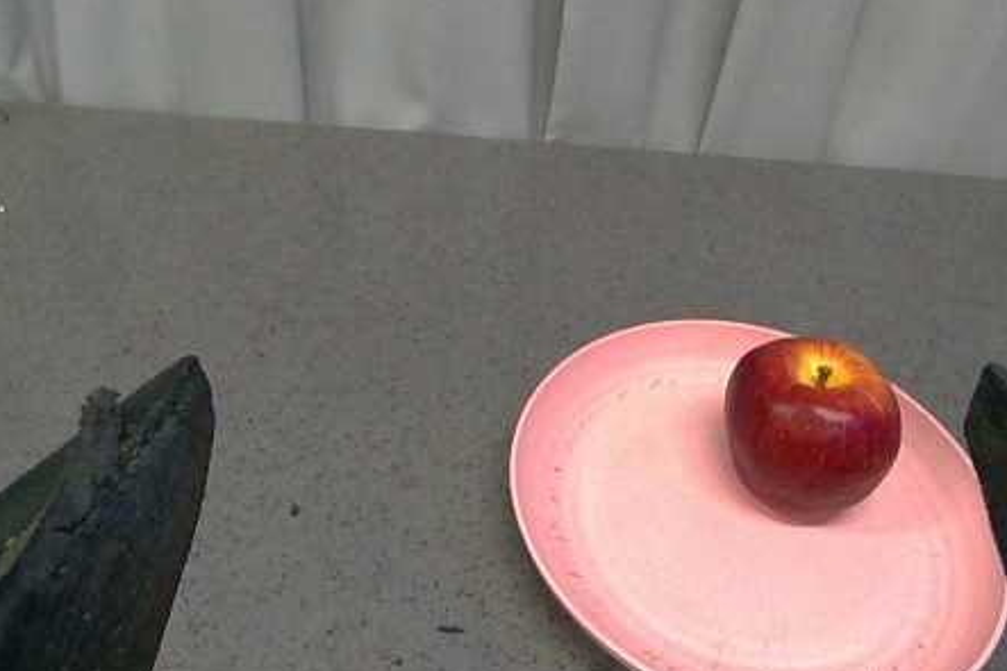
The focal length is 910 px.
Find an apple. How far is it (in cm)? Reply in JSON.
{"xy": [810, 410], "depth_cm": 39.9}
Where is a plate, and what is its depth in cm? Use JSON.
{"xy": [851, 622], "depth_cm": 38.7}
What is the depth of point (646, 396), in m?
0.490
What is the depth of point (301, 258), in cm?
59.0
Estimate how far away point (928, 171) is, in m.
0.742
